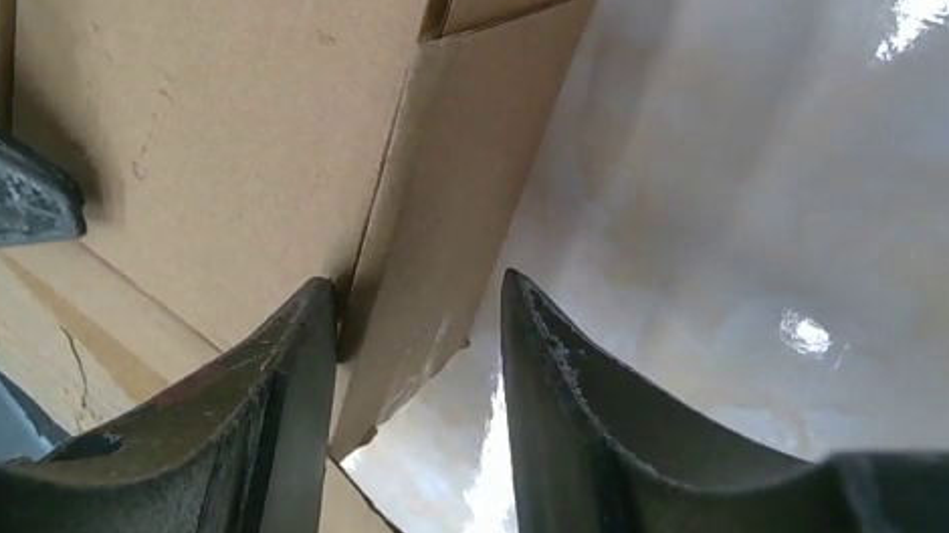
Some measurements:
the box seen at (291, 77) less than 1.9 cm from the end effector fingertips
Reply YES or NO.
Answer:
NO.
